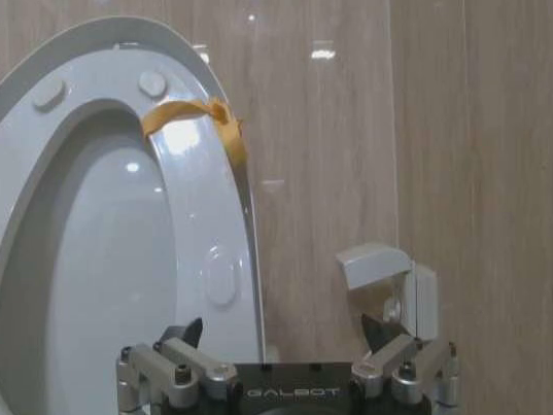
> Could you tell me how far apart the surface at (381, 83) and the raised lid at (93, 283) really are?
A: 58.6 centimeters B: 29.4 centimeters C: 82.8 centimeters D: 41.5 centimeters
A: 58.6 centimeters
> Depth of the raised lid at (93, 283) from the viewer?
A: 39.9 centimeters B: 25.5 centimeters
A: 39.9 centimeters
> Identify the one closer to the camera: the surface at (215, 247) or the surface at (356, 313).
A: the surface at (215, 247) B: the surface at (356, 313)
A: the surface at (215, 247)
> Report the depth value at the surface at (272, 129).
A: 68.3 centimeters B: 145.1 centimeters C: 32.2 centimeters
A: 68.3 centimeters
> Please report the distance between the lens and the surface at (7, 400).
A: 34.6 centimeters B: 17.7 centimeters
A: 34.6 centimeters
